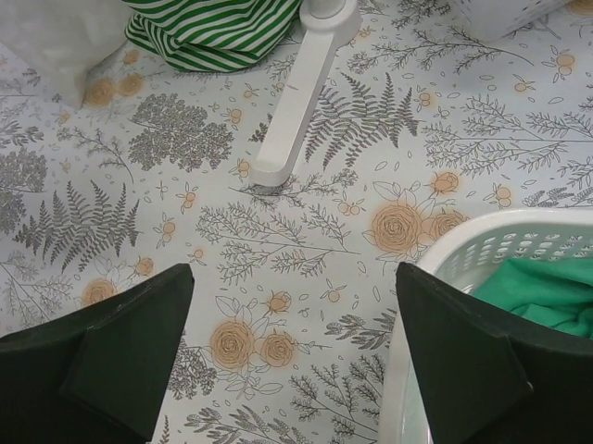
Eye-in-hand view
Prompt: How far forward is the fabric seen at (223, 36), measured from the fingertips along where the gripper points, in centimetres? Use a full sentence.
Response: Only counting the approach direction, the fabric seen at (223, 36) is forward of the fingertip plane by 27.8 centimetres.

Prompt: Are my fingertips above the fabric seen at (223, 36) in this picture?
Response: No.

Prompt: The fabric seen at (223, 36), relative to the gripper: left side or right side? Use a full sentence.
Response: For alignment with the fabric seen at (223, 36), the direction of travel is left.

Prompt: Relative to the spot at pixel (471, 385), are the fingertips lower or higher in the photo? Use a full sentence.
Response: The fingertips are higher in the photo.

